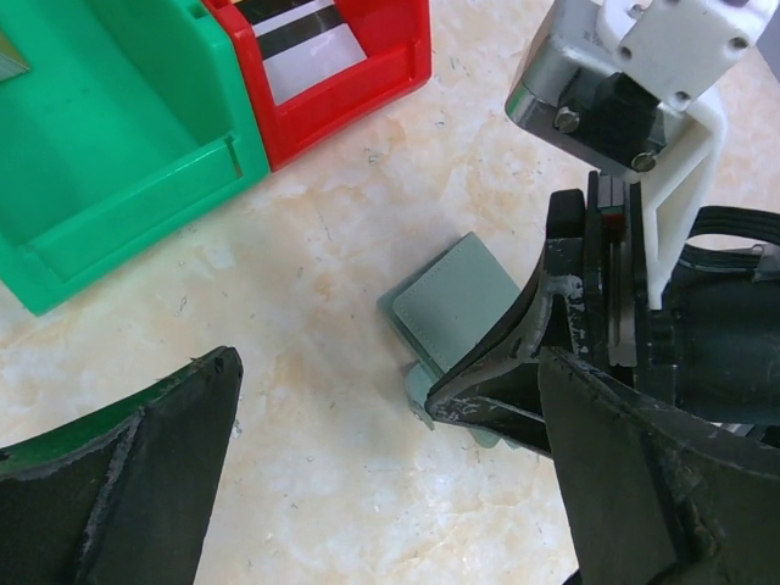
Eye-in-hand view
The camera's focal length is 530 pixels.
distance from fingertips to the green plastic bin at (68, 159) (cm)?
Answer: 20.1 cm
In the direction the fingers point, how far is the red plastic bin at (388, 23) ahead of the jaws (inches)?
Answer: 9.1 in
